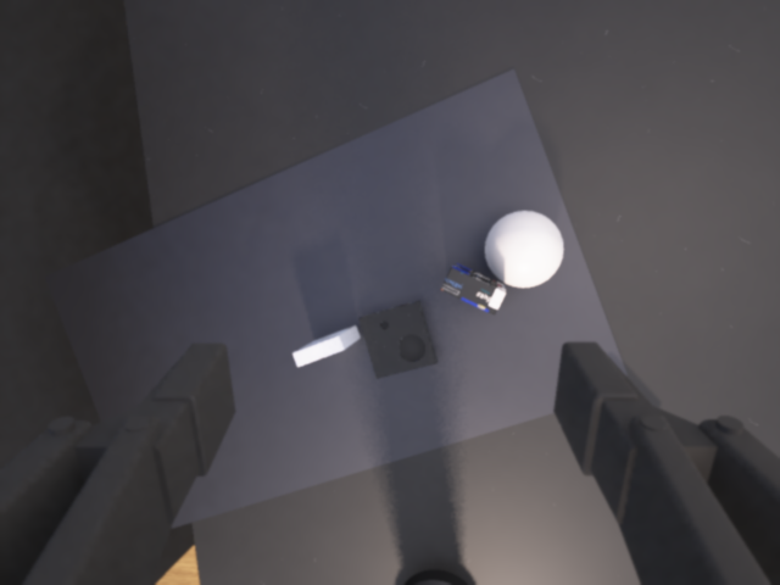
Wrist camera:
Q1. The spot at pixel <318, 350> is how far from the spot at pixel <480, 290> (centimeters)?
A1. 16.3

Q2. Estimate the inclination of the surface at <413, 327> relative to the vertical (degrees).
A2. 90

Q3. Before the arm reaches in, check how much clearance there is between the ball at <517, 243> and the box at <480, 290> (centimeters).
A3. 0.5

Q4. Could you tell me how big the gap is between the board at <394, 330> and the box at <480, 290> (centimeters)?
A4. 3.4

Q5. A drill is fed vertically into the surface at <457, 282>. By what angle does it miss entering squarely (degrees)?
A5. 0

